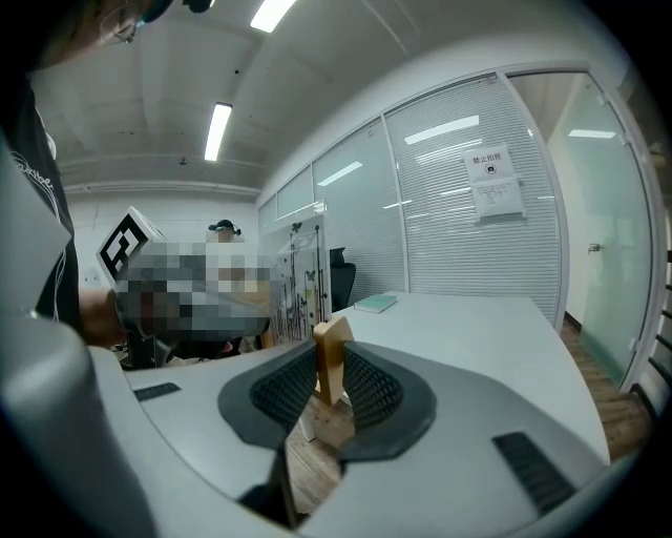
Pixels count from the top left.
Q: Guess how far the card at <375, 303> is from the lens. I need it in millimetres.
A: 922 millimetres.
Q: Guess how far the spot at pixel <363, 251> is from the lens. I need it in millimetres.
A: 1532 millimetres.
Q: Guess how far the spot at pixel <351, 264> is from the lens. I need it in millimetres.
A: 1379 millimetres.
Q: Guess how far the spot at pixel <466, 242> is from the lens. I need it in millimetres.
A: 876 millimetres.
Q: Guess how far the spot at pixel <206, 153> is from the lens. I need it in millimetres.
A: 1869 millimetres.
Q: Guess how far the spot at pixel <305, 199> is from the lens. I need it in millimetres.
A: 2206 millimetres.
